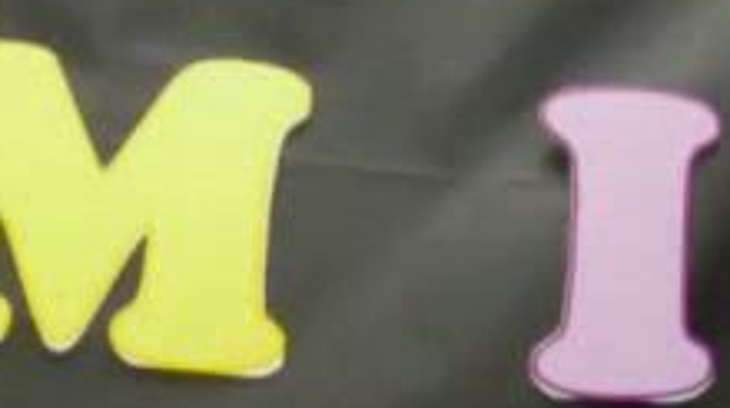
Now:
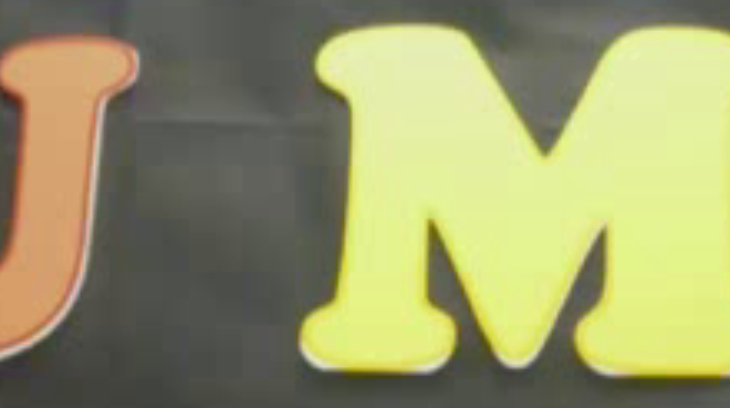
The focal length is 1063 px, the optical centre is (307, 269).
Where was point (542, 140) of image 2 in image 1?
[103, 154]
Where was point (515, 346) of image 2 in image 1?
[59, 333]
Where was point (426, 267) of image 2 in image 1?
out of view
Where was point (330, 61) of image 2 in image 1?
out of view
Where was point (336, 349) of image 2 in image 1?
out of view
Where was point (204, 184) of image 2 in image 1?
out of view
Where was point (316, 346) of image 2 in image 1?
out of view
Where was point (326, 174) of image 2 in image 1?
out of view
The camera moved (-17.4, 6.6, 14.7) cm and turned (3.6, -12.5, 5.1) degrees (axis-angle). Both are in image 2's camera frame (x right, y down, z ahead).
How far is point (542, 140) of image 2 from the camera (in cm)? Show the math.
Same point in image 1: (103, 154)
Lens distortion: too large to triangulate
Depth by eye ≈ 83.6 cm
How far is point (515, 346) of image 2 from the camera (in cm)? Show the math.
Same point in image 1: (59, 333)
Lens distortion: too large to triangulate
Depth by eye ≈ 81.2 cm
